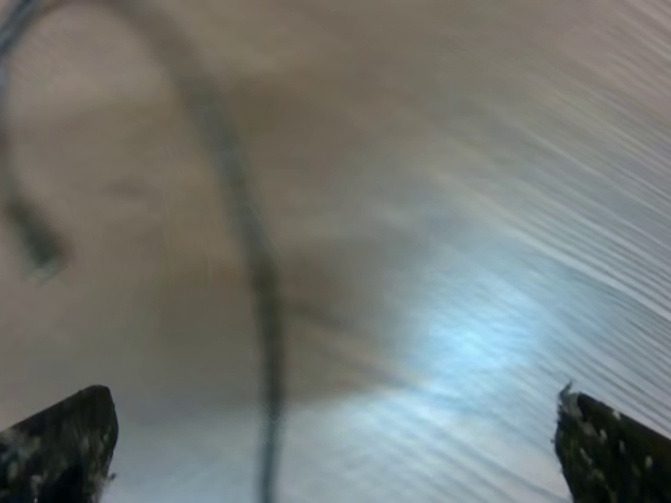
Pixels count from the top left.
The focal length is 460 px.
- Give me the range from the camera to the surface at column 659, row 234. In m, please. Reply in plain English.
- The surface at column 659, row 234 lies at roughly 0.22 m from the camera.
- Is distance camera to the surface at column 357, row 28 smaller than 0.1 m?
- no
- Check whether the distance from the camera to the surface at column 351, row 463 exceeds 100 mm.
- yes
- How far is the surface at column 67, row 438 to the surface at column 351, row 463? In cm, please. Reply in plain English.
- The real-world distance between the surface at column 67, row 438 and the surface at column 351, row 463 is approximately 16 cm.
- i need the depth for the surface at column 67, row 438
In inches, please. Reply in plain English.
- The distance from the camera to the surface at column 67, row 438 is 3 in.
